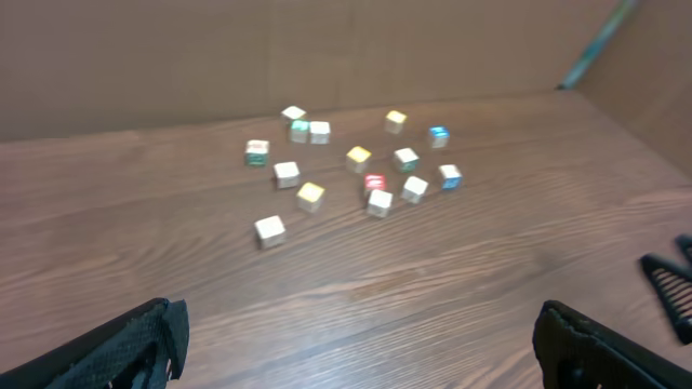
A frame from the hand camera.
Looking at the image, is the acorn-marked cube located at (270,228) situated on the gripper's left or right?
=> Left
how far do the fingers have to go forward to get to the acorn-marked cube located at (270,228)
(Unit: cm) A rough figure will do.
=> 34 cm
